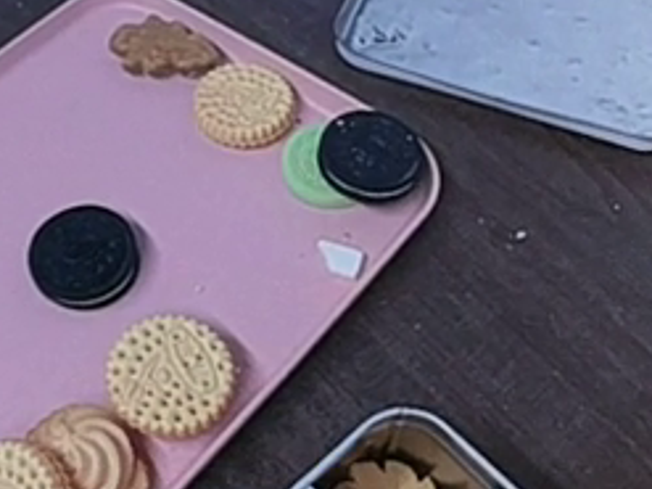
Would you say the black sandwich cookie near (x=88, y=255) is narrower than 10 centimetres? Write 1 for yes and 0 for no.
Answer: 1
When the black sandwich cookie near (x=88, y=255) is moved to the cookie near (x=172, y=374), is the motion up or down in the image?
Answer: down
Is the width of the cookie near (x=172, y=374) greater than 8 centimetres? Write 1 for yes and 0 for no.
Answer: 0
